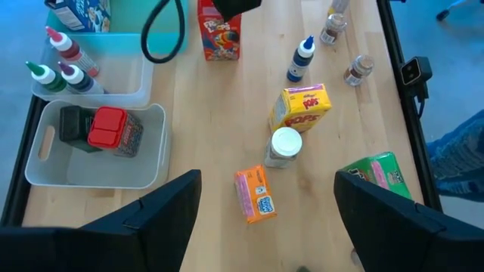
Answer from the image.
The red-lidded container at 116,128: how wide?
Probably around 0.089 meters.
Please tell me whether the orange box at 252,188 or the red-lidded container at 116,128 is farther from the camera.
The red-lidded container.
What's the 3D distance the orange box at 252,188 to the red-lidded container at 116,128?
Roughly 0.232 meters.
